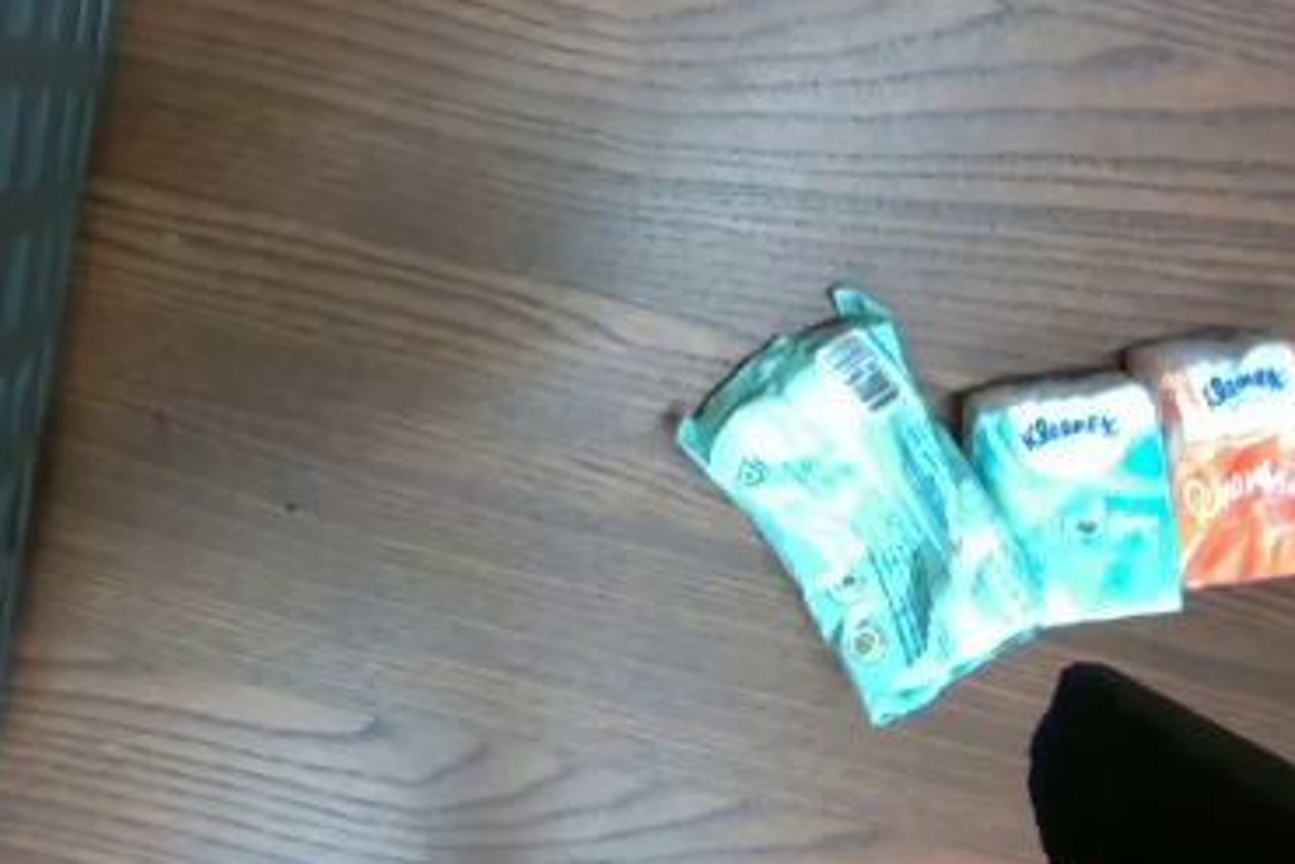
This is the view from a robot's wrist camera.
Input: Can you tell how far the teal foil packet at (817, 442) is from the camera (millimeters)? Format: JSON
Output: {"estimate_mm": 357}
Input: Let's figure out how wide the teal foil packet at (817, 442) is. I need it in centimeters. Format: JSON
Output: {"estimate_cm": 6}
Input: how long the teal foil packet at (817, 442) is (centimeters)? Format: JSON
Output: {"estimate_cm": 12}
